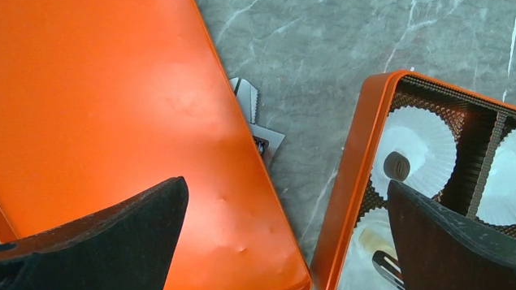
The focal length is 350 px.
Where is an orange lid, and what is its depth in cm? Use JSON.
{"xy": [103, 111], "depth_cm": 26.8}
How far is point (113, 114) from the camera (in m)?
0.269
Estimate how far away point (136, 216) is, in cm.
10.4
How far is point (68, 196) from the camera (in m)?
0.271
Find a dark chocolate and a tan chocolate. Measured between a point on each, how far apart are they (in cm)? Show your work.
Dark chocolate: pixel (397, 165), depth ≈ 31.5 cm
Tan chocolate: pixel (372, 238), depth ≈ 30.6 cm
Offset across the image ≈ 6.8 cm
Depth offset = 31.5 - 30.6 = 0.9 cm
Straight-line distance = √(offset across the image² + depth offset²) = √(6.8² + 0.9²) = 6.9 cm
